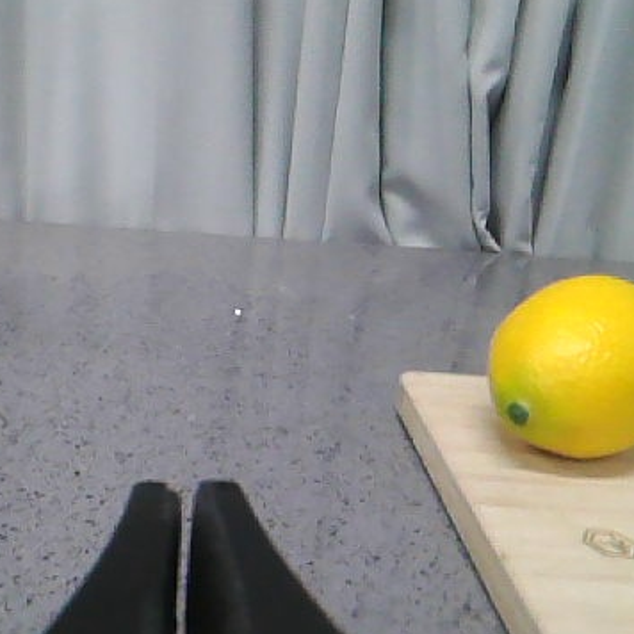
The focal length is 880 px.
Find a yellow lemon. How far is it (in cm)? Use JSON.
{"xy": [588, 367], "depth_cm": 31.7}
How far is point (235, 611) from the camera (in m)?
0.081
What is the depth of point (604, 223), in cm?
74.8
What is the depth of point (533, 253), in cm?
73.6
